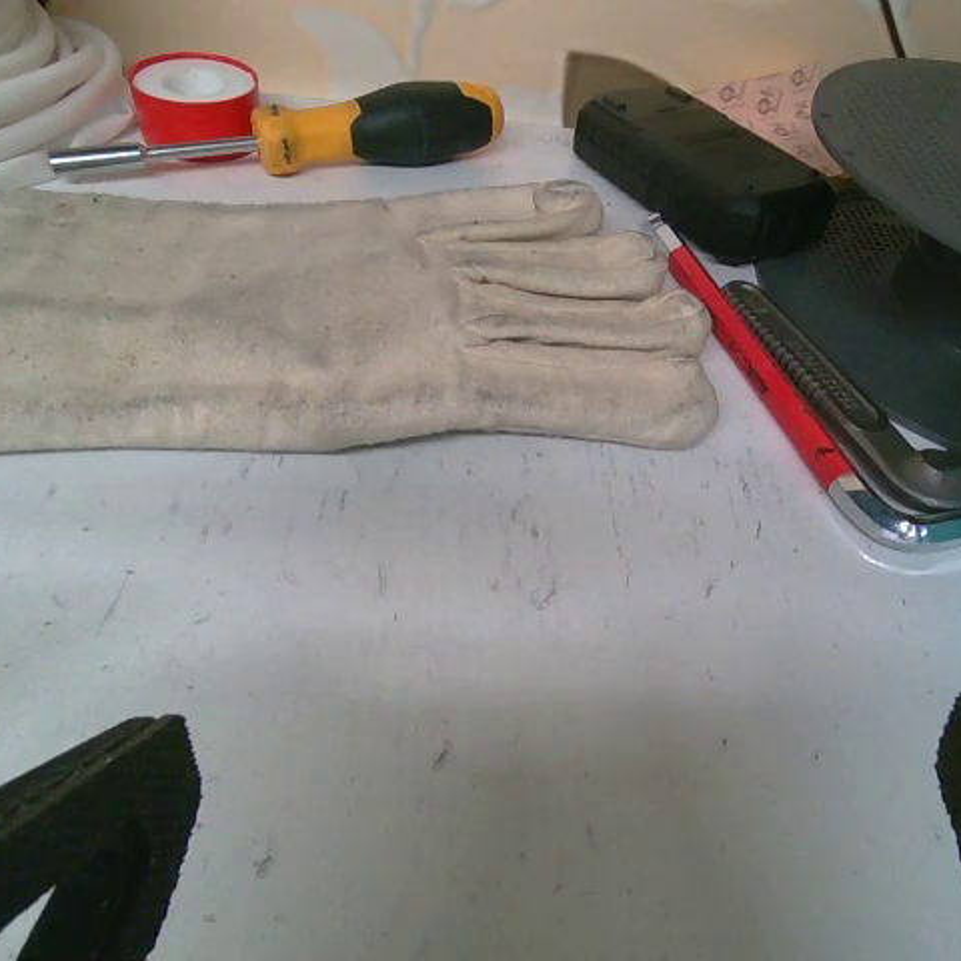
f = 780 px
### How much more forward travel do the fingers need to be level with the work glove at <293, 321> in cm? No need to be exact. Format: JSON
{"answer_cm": 16}

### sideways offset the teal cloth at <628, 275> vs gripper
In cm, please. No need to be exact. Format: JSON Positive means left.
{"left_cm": null}

